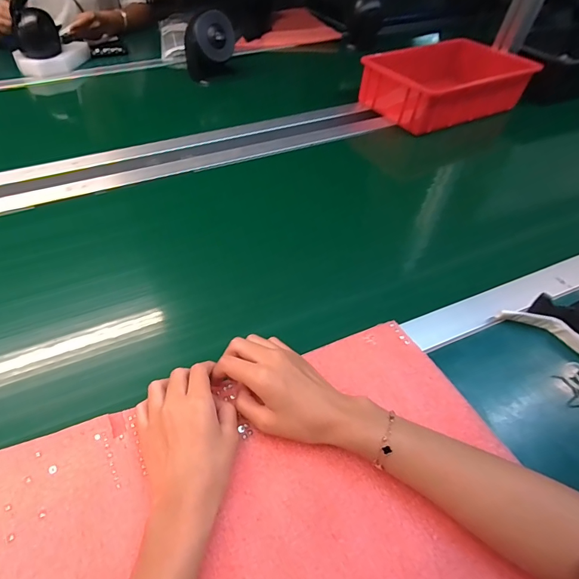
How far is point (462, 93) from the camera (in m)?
0.754
